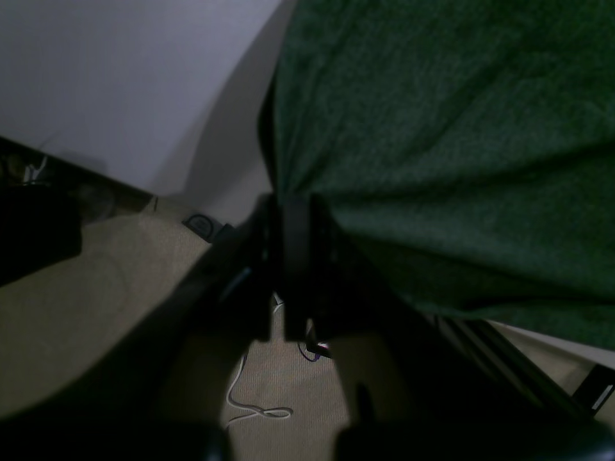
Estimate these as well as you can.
Pixel [268, 413] sits deeper in the scene than pixel [453, 290], by 934 mm.
From the lens, pixel [49, 72] is about 148 mm away.
Pixel [99, 155] sits 159 mm from the camera.
The distance of pixel [104, 90] from pixel [268, 413] is about 1172 mm.
The straight-line distance between pixel [368, 162] and pixel [99, 155] is 125 mm.
